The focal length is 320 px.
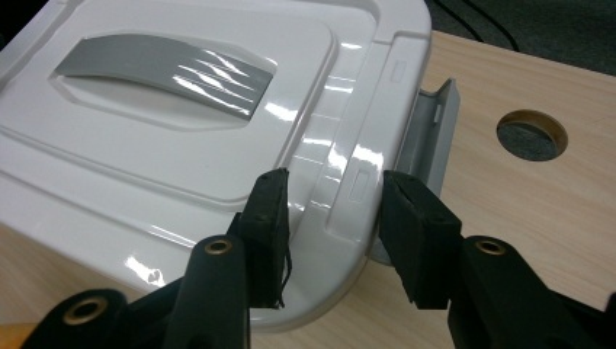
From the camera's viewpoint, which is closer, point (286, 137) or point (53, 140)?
point (286, 137)

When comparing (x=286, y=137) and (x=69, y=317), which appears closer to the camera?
(x=69, y=317)

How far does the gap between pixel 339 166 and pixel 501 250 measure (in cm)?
5.1

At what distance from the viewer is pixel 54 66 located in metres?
0.184

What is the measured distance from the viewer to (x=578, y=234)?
21.0 cm

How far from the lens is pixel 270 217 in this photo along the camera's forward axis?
68 mm

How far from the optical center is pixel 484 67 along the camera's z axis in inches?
11.35

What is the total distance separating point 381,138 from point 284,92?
0.053m

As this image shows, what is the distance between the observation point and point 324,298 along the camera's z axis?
0.087m

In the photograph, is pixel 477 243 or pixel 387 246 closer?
pixel 477 243

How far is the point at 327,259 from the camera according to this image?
0.300 ft

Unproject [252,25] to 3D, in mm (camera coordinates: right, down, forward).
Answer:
(-29, -79, 167)

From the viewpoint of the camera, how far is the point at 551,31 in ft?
3.622

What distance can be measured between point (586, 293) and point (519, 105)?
149mm

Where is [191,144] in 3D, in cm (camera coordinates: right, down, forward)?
(-4.8, -1.2, 13.0)

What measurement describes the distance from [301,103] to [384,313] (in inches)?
6.01

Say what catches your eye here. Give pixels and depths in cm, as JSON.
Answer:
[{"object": "grey latch", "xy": [433, 131], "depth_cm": 11.6}, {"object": "table", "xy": [523, 218], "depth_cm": 22.1}, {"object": "lid", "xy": [180, 146], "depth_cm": 13.1}]

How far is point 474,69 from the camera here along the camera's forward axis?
11.38 inches
